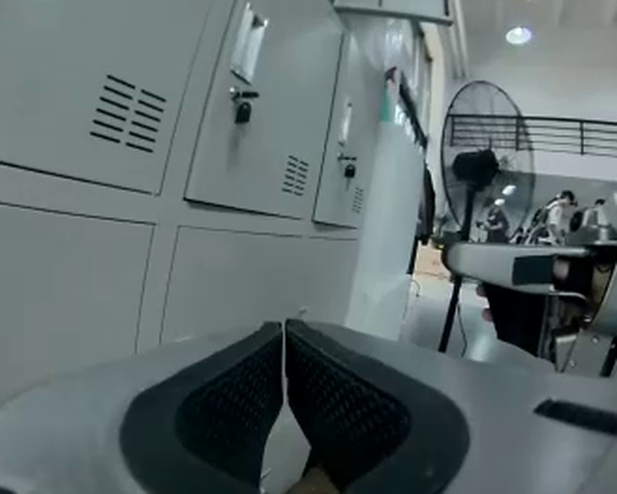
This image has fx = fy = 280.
Query: Give me the range from the camera to the spot at (34, 158). Give it in millimetres. Number only.
Result: 155
Query: Which object, the spot at (274, 111) or the spot at (169, 230), has more distance to the camera?
Result: spot at (274, 111)
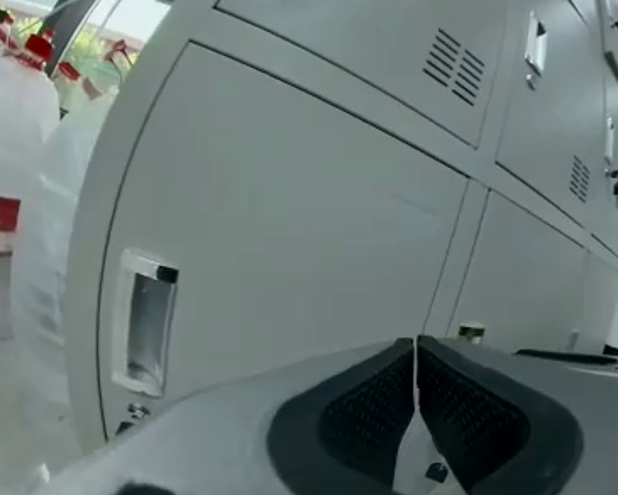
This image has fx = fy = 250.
Query: Give me the range from the camera to the spot at (547, 190). Give it in millimetres. Number only.
Result: 222
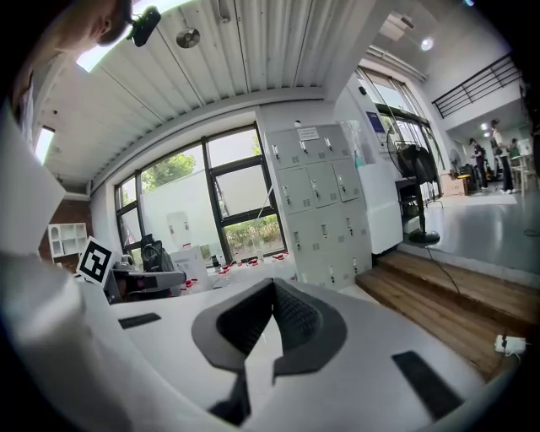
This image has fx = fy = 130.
Query: Give me the range from the camera to the spot at (358, 223). Give it in millimetres. Number only.
Result: 1229
